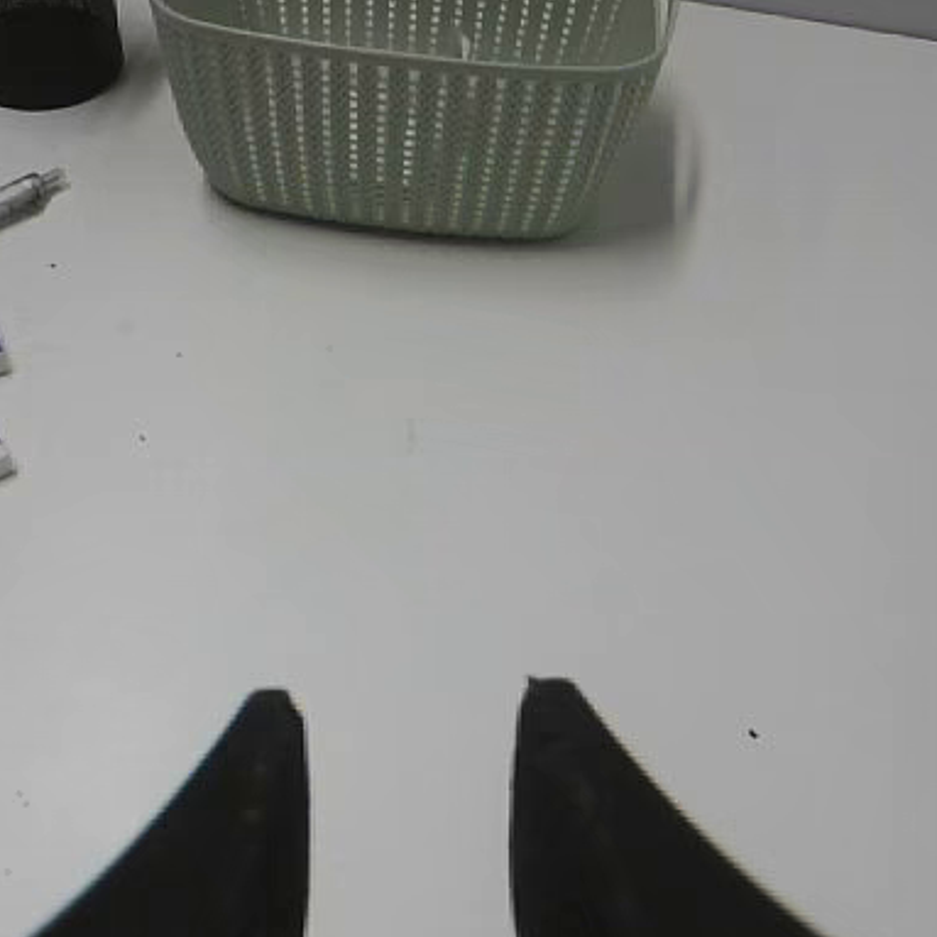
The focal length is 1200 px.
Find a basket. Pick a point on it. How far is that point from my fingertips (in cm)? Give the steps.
Where the fingertips would meet: at (416, 783), depth ≈ 12.1 cm
Basket: at (412, 99), depth ≈ 45.8 cm
Ahead = object depth - fingertip depth = 45.8 - 12.1 = 33.7 cm
Right of the fingertips ≈ -0.5 cm
Down from the fingertips ≈ -19.0 cm
Straight-line distance = √(ahead² + right² + down²) = √(33.7² + (-0.5)² + (-19.0)²) = 38.7 cm
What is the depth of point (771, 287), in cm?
51.7
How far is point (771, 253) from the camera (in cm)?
53.2
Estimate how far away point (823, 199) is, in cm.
55.8
